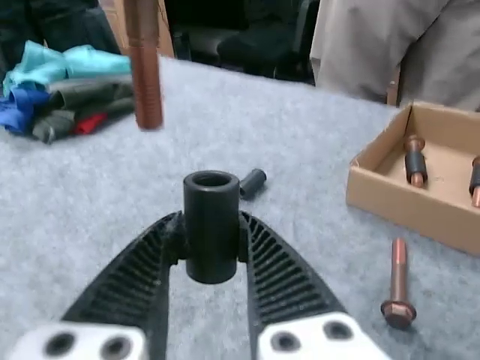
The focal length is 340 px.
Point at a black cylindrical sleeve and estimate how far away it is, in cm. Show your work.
Position in the image: (211, 226)
Edges: (211, 171), (211, 283)
Size in the image = 283 − 171 = 112 px
Actual size ≈ 4.1 cm
Depth = focal length × actual size / size in the image = 340 × 4.1 / 112 = 12.4 cm
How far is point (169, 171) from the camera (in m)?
0.39
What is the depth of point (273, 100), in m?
0.50
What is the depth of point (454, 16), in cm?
53.6
